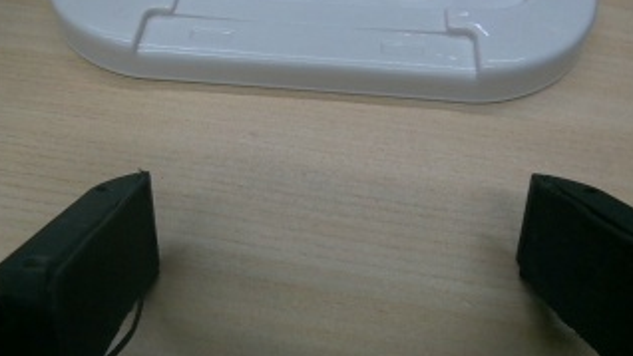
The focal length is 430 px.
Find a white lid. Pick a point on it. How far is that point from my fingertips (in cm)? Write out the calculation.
Where the fingertips would meet: at (332, 190), depth ≈ 11.2 cm
White lid: at (405, 10), depth ≈ 13.4 cm
Forward = object depth − fingertip depth = 13.4 − 11.2 = 2.2 cm
Right of the fingertips ≈ 2.4 cm
Down from the fingertips ≈ -5.4 cm
Total distance = √(forward² + right² + down²) = √(2.2² + 2.4² + (-5.4)²) = 6.3 cm
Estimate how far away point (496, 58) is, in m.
0.116
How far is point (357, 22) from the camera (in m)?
0.131
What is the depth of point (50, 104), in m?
0.127
